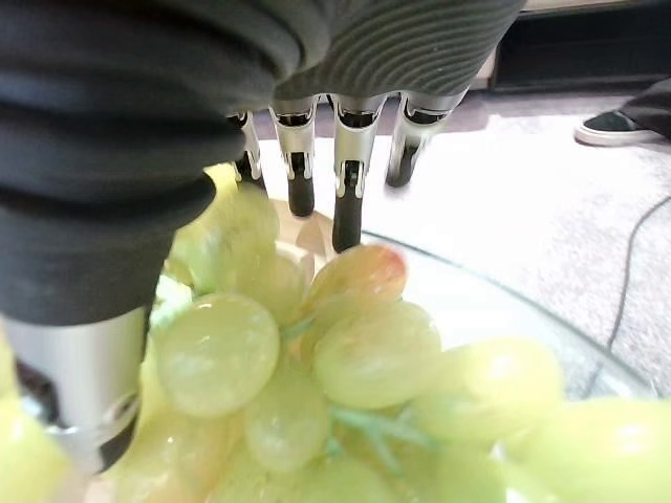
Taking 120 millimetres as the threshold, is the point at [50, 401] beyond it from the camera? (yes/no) No.
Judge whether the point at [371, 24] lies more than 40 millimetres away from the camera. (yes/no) Yes.
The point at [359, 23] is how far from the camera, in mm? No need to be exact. Roughly 74 millimetres.
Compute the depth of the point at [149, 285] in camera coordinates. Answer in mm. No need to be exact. I'd estimate 70 millimetres.
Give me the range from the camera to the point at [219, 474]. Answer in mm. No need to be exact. About 105 millimetres.
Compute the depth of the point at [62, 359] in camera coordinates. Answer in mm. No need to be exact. Somewhere near 65 millimetres.
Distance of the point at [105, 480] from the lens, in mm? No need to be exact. About 113 millimetres.
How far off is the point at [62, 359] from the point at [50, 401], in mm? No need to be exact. Around 14 millimetres, point to point.
